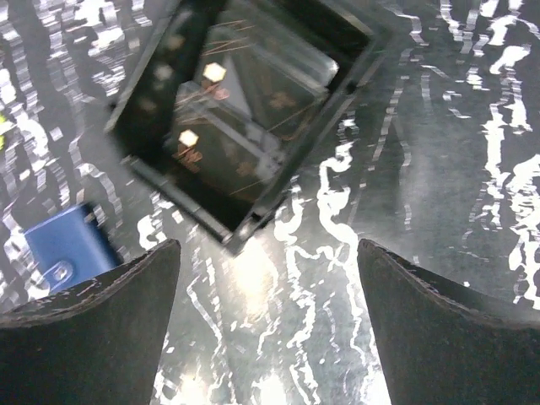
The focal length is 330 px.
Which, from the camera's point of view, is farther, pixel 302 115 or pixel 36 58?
pixel 36 58

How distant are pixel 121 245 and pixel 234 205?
12.8 cm

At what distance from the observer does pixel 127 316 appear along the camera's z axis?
96 mm

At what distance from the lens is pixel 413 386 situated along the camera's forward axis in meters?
0.093

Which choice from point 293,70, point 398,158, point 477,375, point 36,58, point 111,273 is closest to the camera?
point 477,375

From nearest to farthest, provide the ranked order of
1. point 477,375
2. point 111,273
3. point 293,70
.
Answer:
1. point 477,375
2. point 111,273
3. point 293,70

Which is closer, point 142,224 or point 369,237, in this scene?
point 369,237

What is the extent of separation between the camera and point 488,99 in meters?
0.226

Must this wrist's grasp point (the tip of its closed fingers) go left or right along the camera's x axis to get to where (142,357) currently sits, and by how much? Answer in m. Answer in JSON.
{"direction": "left", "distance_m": 0.041}

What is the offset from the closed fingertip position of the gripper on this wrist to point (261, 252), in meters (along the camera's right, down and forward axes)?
(-0.008, 0.021, 0.138)

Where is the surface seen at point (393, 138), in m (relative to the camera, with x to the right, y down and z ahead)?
(0.089, -0.050, 0.245)

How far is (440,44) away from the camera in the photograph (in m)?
0.225

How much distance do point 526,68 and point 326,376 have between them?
287 millimetres

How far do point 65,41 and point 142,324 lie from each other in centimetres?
28.9

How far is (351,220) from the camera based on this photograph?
0.265 meters

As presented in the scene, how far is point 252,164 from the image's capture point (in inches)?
9.87

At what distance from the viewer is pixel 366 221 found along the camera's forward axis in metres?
0.262

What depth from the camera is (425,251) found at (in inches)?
10.13

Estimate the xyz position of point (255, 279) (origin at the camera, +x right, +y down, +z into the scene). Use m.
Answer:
(-0.016, 0.065, 0.294)

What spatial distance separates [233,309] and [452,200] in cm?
20.7

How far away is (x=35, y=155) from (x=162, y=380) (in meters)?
0.259

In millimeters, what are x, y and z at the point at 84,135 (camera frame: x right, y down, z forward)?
(-173, -65, 300)

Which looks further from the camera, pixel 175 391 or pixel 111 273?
pixel 175 391

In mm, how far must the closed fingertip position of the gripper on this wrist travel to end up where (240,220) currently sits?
119

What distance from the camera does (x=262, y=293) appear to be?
29.6 centimetres

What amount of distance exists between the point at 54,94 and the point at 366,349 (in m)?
0.361

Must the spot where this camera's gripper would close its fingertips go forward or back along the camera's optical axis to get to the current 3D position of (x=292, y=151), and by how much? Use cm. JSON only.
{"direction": "forward", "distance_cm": 4.2}
